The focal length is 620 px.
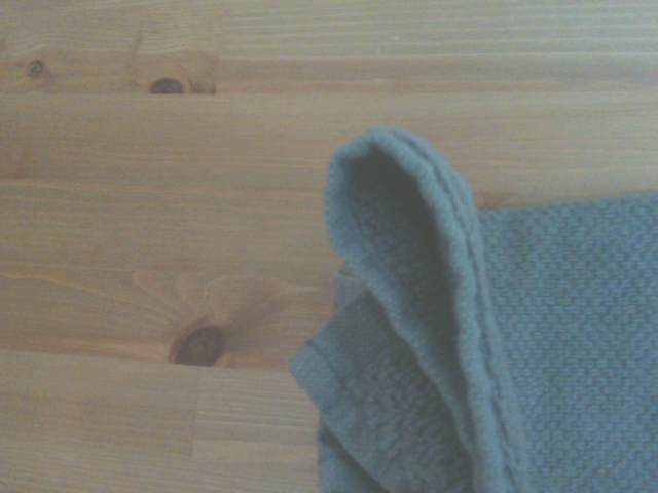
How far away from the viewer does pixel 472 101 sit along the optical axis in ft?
0.966

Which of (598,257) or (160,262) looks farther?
(160,262)

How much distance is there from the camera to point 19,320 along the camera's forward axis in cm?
33.3

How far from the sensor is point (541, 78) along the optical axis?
0.289 metres

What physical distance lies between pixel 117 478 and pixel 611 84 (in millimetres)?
302

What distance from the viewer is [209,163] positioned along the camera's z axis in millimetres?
319

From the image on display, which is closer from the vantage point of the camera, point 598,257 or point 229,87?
point 598,257

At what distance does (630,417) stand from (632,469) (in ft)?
0.064

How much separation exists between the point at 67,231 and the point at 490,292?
0.719ft

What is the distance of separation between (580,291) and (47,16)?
308 millimetres

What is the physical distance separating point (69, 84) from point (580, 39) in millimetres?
260

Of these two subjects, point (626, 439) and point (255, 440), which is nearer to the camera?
point (626, 439)

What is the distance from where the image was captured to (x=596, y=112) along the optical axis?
28.3 cm

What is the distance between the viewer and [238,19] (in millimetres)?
321

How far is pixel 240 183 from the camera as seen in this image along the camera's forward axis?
1.033 feet

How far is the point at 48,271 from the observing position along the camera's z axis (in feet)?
1.089

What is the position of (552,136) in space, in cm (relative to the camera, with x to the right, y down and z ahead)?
(10.3, -5.4, 28.6)

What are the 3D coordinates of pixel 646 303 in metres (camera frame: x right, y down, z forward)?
(0.129, 0.020, 0.252)

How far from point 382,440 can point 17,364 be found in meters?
0.206

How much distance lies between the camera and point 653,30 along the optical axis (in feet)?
0.922

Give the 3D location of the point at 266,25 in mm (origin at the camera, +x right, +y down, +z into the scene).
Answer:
(-30, -117, 318)
